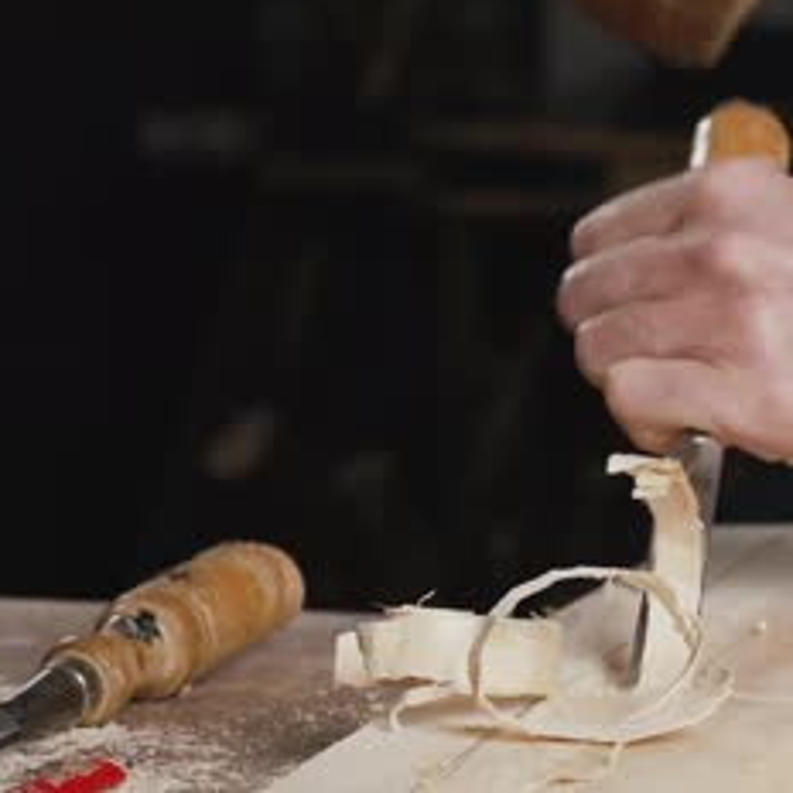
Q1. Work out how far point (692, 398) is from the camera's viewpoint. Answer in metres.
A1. Approx. 1.327 m.

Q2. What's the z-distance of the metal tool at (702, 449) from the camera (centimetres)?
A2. Approx. 134.1 cm.

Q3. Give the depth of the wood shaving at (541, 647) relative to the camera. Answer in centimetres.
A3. Approx. 122.4 cm.

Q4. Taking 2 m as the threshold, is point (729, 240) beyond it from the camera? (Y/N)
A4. N.

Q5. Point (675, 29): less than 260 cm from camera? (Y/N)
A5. Y.

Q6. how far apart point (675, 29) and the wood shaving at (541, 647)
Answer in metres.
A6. Approx. 0.377 m.

